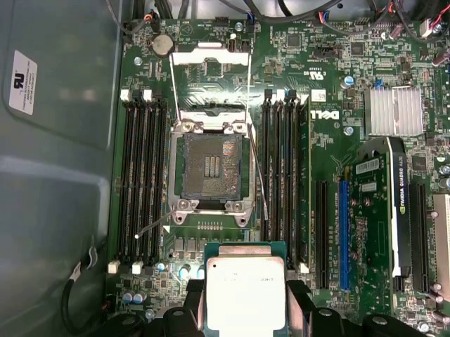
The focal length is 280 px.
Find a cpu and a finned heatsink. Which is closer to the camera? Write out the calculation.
Cpu: pixel (242, 289), depth ~ 14.0 cm
Finned heatsink: pixel (393, 110), depth ~ 23.7 cm
Comparison: 14.0 < 23.7
Closer: cpu
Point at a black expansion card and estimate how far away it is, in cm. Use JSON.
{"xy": [393, 203], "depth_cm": 17.2}
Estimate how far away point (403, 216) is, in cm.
17.1
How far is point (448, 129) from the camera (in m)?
0.244
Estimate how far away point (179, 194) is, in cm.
24.6
